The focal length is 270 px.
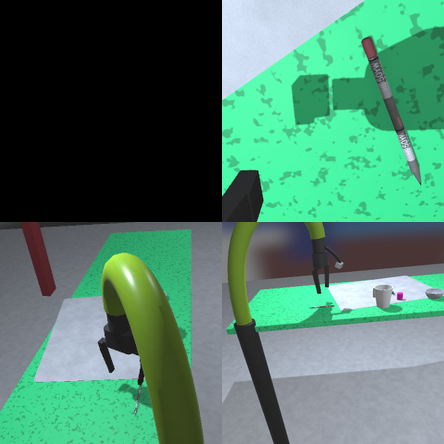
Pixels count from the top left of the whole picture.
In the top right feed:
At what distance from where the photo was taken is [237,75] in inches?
7.37

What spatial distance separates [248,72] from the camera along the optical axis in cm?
18.6

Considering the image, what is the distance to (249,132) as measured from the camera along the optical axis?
206 millimetres

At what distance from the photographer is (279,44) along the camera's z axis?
180mm

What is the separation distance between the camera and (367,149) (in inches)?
8.40

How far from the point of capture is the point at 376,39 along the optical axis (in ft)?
0.59

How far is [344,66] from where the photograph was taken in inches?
7.39

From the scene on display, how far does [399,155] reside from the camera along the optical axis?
0.709ft
